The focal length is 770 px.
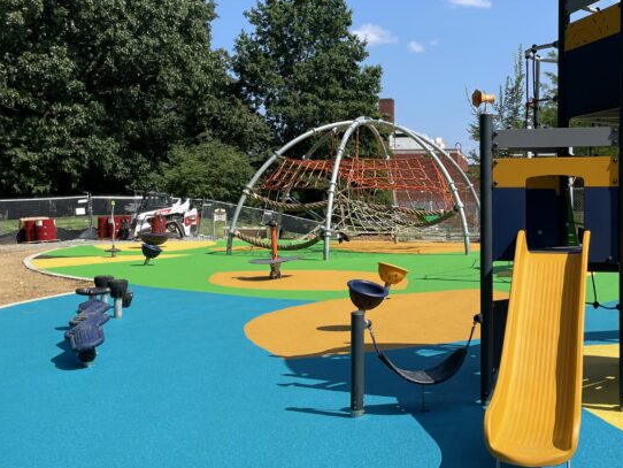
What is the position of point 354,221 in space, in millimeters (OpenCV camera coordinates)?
(1675, -477, 29173)

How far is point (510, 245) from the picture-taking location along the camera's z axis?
7596 millimetres

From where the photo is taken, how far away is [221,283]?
19.0 meters

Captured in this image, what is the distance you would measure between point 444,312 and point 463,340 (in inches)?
113

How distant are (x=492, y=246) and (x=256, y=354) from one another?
426 centimetres

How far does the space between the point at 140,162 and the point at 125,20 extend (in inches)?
288

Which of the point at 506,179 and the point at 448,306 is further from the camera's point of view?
the point at 448,306

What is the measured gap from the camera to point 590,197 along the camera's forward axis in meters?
7.31

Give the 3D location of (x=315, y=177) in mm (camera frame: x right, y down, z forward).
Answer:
(202, -2195, 30085)

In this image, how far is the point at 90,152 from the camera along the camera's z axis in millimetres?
39377

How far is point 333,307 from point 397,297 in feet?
6.60

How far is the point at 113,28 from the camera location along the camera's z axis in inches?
1539

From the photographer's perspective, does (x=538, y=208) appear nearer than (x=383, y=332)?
Yes

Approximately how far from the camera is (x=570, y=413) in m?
5.69

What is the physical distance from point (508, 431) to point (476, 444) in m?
0.92

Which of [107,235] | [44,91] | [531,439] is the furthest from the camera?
[44,91]

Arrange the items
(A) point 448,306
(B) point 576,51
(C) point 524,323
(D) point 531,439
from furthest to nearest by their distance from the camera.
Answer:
1. (A) point 448,306
2. (B) point 576,51
3. (C) point 524,323
4. (D) point 531,439

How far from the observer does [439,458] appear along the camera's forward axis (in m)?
6.12

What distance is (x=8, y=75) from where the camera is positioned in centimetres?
3767

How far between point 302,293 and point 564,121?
965 centimetres

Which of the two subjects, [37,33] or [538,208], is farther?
[37,33]

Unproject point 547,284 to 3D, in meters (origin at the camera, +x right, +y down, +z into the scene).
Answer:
(2.20, 0.47, 6.94)

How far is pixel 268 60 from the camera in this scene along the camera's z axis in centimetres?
4989
